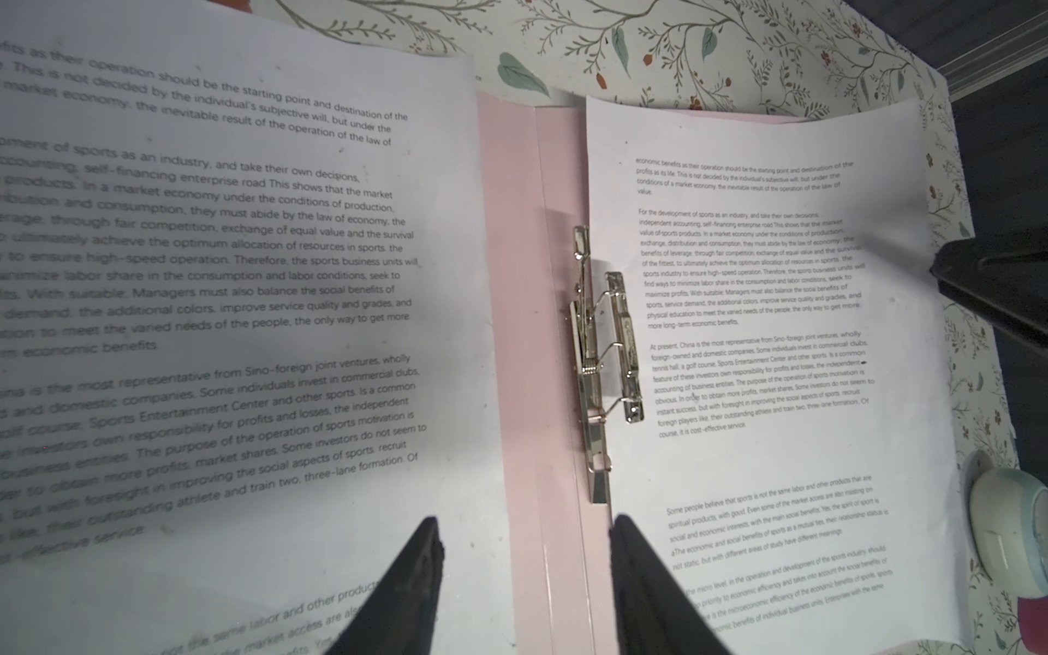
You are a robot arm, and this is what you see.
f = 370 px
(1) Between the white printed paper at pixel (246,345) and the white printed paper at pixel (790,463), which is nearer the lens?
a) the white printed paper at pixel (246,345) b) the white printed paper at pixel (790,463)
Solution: a
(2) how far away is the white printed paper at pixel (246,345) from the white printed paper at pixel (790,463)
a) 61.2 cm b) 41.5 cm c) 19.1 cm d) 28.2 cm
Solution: d
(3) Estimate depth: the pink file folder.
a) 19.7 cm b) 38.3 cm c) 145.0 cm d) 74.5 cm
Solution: a
